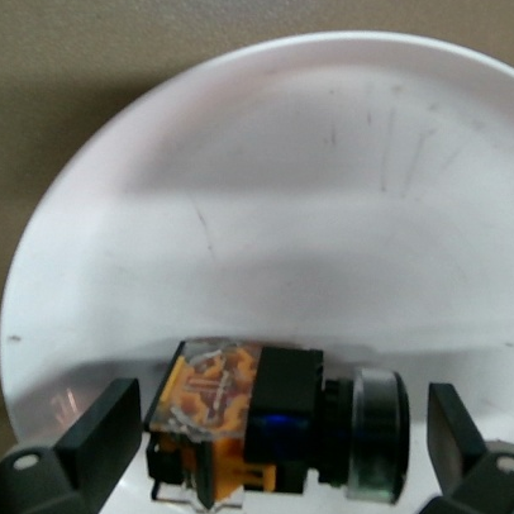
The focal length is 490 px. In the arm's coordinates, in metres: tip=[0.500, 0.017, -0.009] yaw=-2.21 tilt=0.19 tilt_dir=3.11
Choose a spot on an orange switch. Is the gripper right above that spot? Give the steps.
Orange switch: at (275, 423)
Where the gripper would land: (288, 394)
Offset right in the picture ≈ -0.005 m
Offset up in the picture ≈ 0.019 m, after correcting for the viewing angle (in raw pixels, the point is below the landing spot)
Picture right, in the arm's axes = (cos(yaw), sin(yaw)) = (cos(-2.21), sin(-2.21)) = (-0.597, -0.803)
Picture up, in the arm's axes = (-sin(yaw), cos(yaw)) = (0.803, -0.597)
Move = offset right × picture right + offset up × picture up = -0.005 × (-0.597, -0.803) + 0.019 × (0.803, -0.597) = (0.018, -0.007) m
Target = tip + move = (0.500, 0.017) + (0.018, -0.007) = (0.518, 0.010) m
Length of the move = √(0.018² + (-0.007)²) = 0.019 m
Lined up (within 0.02 m)? 0.019 < 0.02, so yes
